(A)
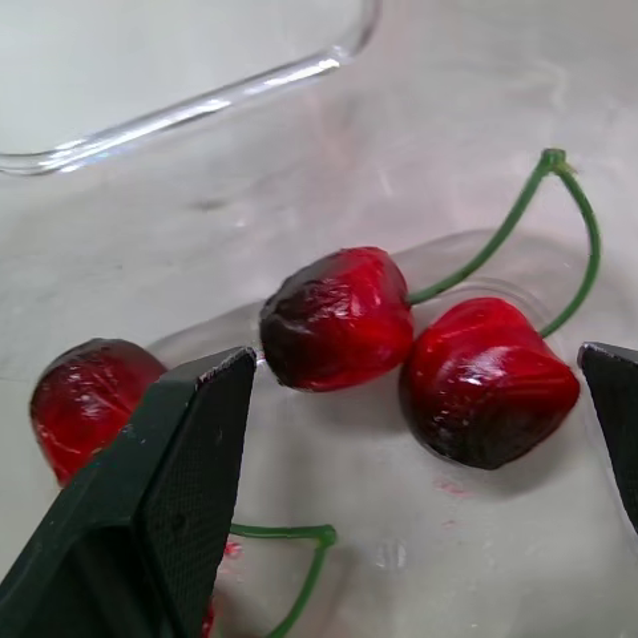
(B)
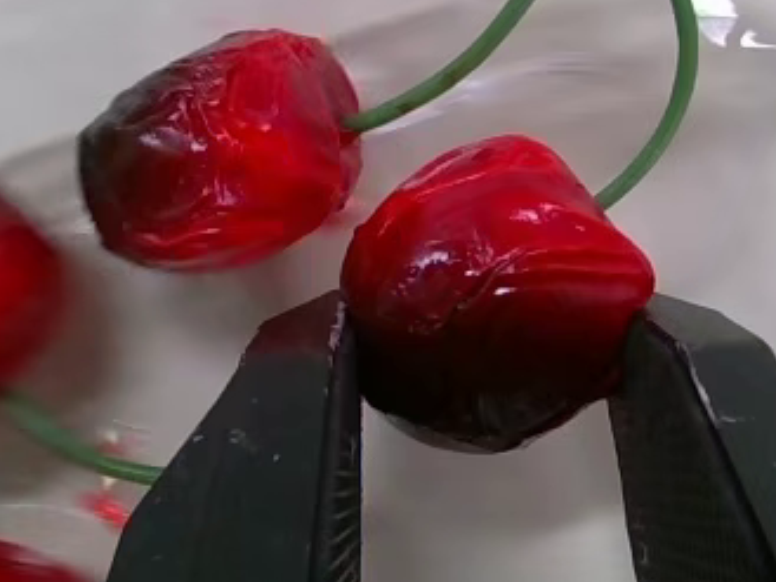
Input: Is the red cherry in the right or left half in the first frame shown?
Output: right
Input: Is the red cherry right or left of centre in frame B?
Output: left
